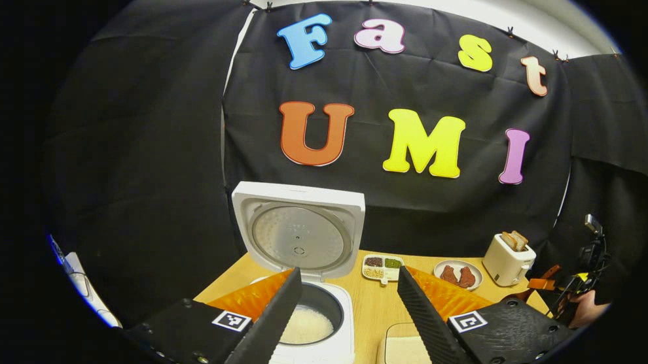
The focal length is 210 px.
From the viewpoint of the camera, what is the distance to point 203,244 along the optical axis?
0.820 m

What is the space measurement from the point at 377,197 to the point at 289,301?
766 millimetres

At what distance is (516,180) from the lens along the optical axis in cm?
61.7

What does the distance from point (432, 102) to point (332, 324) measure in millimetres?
920

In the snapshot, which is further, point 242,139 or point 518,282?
point 242,139

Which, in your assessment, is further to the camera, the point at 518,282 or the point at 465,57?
the point at 465,57

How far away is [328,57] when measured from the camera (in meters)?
0.772

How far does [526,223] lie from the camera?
23.46 inches

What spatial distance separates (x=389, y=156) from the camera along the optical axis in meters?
0.806

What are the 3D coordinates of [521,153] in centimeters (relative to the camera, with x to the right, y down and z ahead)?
(83.4, -14.5, 58.9)

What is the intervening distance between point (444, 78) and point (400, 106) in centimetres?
25.0

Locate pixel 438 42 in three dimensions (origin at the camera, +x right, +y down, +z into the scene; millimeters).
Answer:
(473, -720, 622)

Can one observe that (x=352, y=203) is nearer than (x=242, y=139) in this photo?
Yes

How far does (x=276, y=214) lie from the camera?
1.134 feet

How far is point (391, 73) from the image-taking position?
0.728 m

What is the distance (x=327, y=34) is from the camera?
737 millimetres

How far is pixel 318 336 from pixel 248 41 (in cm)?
131.2
